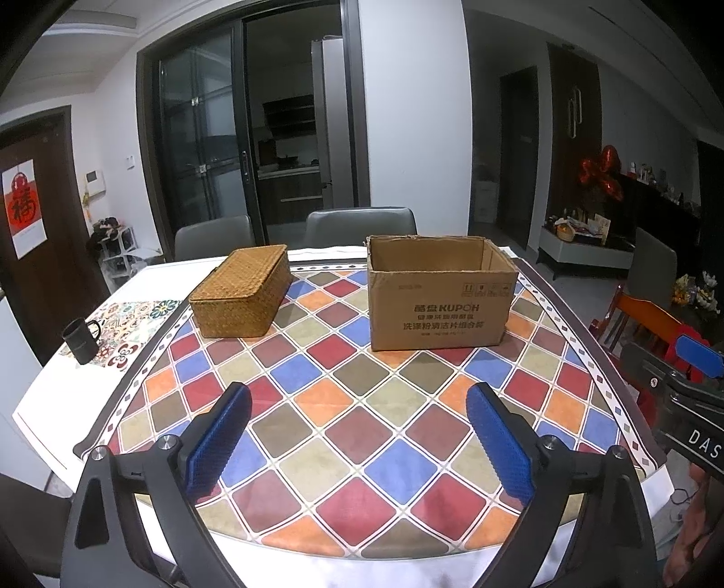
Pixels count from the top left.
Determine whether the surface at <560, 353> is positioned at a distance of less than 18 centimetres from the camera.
No
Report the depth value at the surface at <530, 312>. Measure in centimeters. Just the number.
53.3
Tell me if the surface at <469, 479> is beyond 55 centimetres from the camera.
No
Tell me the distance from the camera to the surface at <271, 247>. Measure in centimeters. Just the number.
66.9
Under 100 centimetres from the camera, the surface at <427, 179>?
No
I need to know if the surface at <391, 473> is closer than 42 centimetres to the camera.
Yes
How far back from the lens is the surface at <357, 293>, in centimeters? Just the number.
63.4
